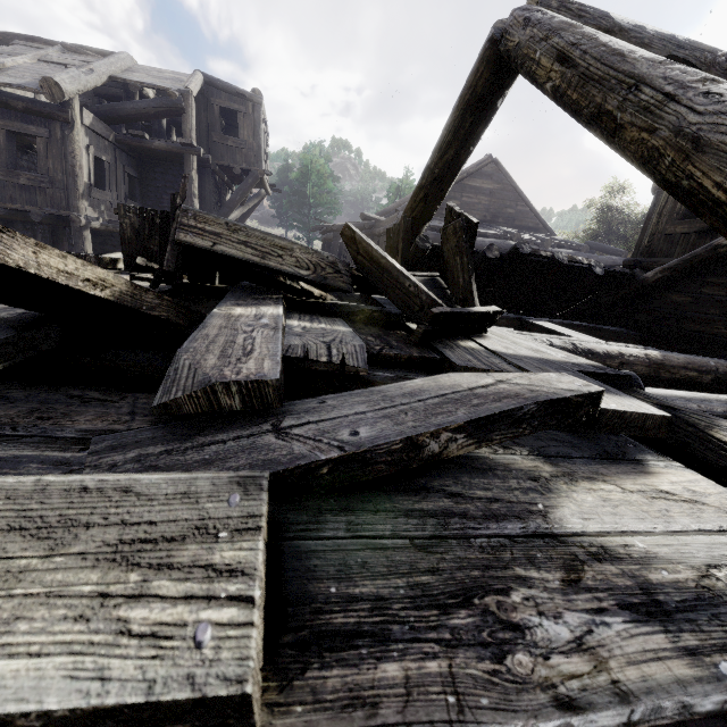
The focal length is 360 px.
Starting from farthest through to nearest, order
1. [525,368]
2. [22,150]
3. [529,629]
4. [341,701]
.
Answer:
[22,150] → [525,368] → [529,629] → [341,701]

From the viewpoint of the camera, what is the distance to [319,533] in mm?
843

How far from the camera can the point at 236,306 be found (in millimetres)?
2115

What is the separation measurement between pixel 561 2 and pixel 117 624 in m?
5.14

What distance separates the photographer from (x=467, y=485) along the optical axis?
1.13 m

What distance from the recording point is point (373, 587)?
72 cm

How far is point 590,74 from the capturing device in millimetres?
2197

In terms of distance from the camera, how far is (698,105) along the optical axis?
5.17 feet

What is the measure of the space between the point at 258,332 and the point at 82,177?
1289 centimetres

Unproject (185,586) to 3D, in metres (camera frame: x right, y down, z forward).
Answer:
(-0.25, 0.32, 0.52)

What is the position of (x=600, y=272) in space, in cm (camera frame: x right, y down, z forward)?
(435, -168, 668)

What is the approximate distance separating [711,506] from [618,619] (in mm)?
820

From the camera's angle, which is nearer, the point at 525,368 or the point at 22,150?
the point at 525,368

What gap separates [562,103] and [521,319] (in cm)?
389

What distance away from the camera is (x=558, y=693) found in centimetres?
58

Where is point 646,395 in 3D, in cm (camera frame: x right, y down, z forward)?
(160, 18, 205)

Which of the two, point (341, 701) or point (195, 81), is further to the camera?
point (195, 81)

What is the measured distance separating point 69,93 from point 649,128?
44.2 feet

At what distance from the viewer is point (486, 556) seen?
85cm

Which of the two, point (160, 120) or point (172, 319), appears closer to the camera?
point (172, 319)

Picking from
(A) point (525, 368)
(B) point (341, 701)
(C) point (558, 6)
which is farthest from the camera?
(C) point (558, 6)

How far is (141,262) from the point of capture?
3.04m

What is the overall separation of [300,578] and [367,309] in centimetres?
197
